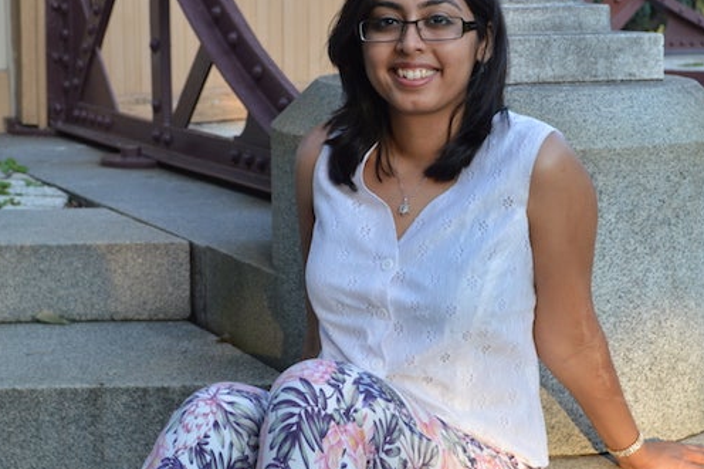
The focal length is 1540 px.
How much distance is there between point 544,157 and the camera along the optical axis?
8.23 feet

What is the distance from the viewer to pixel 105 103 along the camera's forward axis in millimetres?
5904

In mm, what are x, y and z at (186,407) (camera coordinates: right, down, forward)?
(-256, 267, 2382)

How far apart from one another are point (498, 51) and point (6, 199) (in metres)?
2.50

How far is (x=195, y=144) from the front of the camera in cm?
510

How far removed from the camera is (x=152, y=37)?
17.4 ft

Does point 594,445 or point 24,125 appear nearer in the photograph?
point 594,445

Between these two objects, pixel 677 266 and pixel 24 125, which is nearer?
pixel 677 266

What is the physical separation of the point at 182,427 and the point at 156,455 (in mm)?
59

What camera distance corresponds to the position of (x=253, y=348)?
11.9 ft

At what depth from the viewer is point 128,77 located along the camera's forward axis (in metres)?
6.32

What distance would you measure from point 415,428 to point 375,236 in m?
0.39

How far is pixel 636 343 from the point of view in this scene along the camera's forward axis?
298cm

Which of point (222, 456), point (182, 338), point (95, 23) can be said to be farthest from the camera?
point (95, 23)

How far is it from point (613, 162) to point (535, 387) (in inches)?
20.2

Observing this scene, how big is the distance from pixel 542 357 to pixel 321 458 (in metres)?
0.55

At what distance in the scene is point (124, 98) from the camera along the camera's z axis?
20.4 feet

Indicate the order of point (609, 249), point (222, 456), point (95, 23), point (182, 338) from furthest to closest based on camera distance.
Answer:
point (95, 23)
point (182, 338)
point (609, 249)
point (222, 456)

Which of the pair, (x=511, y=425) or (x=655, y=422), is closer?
(x=511, y=425)

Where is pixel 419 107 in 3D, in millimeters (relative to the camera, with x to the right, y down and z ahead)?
(112, -211, 2557)

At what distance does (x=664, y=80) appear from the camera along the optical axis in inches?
125

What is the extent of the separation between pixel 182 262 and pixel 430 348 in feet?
5.02

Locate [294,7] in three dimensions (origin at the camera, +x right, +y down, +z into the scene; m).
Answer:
(-0.26, -1.02, 6.94)
